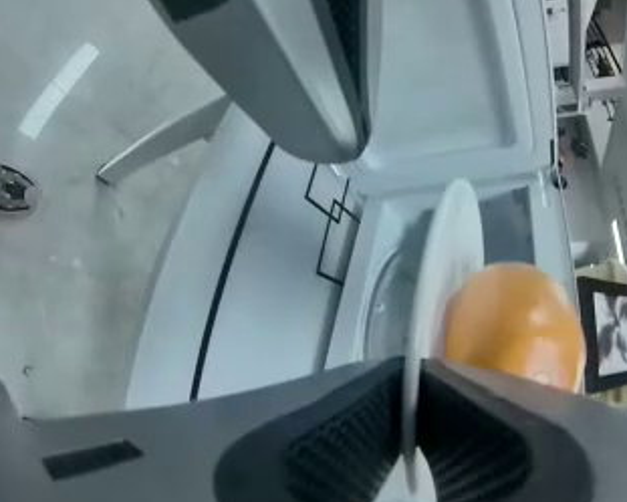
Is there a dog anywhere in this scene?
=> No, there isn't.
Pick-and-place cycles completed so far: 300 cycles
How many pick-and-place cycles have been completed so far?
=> So far, 300 cycles have been completed.
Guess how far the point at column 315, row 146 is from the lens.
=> 9.4 centimetres
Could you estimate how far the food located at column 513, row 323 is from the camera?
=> 10.7 centimetres
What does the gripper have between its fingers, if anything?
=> It is holding a thin white plate by its edge.
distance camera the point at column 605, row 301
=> 20.8 centimetres
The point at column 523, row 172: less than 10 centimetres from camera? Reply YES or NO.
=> NO
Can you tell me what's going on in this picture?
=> A robot gripper holds a white plate beside a round orange object, above an open white appliance or container in a room with a pale, shiny floor.
